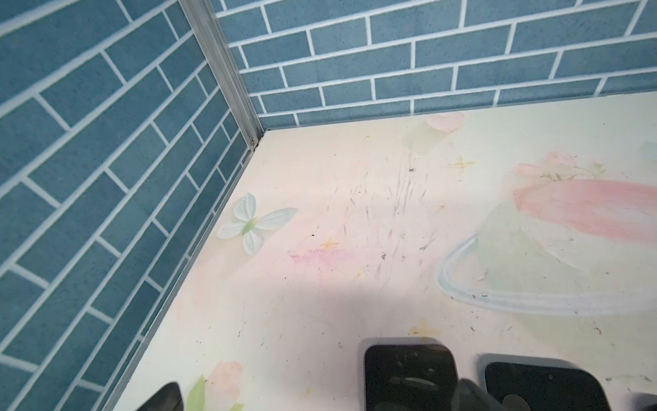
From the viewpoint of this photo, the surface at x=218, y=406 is 23.4 centimetres away.
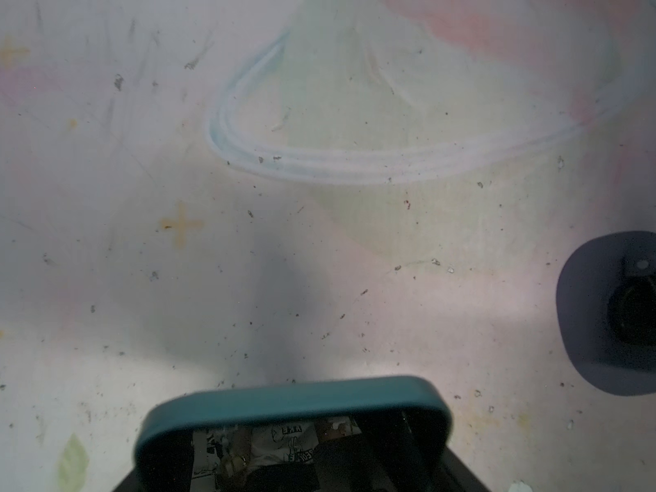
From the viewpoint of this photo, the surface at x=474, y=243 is 16.6 centimetres away.
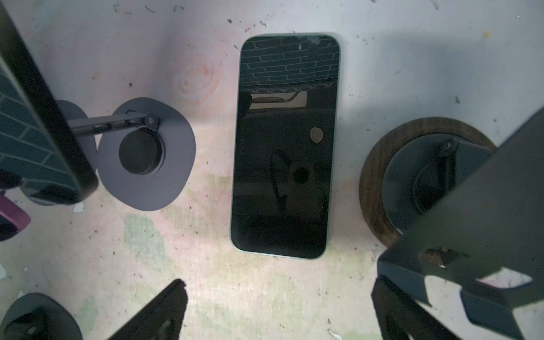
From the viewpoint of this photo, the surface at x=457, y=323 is 13.2 centimetres away.
